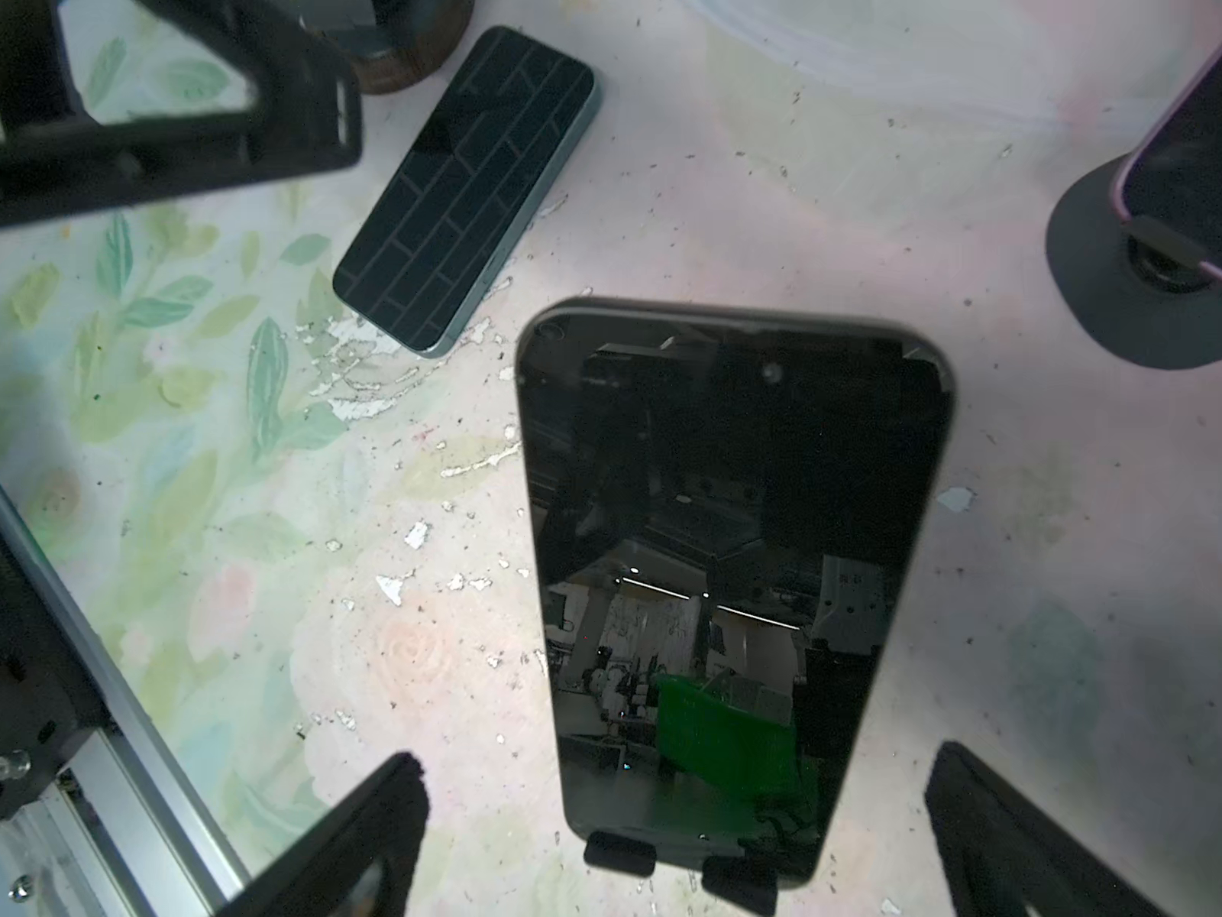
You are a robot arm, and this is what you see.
[request] How long does the black phone at x=450, y=218 measure from end to end? Give it in centimeters. Format: JSON
[reply] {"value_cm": 14.7}
[request] What's the depth of the black phone at x=450, y=218 in this frame? Give it in centimeters. Format: JSON
[reply] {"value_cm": 24.1}
